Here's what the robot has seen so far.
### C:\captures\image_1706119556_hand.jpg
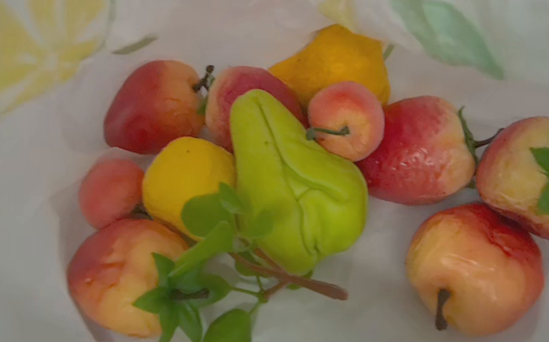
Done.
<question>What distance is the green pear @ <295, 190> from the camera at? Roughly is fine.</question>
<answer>20 centimeters</answer>
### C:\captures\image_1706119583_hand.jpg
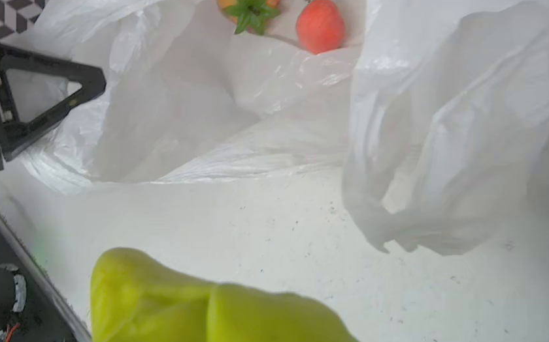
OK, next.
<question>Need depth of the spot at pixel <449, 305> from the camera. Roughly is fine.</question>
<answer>30 centimeters</answer>
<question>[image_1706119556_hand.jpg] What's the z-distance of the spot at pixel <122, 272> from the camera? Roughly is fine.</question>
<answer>20 centimeters</answer>
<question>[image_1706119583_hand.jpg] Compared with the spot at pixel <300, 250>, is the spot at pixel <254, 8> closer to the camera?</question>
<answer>no</answer>
